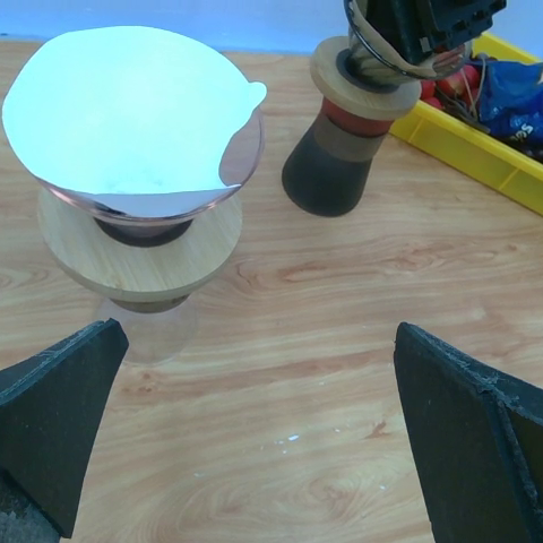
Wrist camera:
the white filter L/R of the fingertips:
Left
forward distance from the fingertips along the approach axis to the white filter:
0.117 m
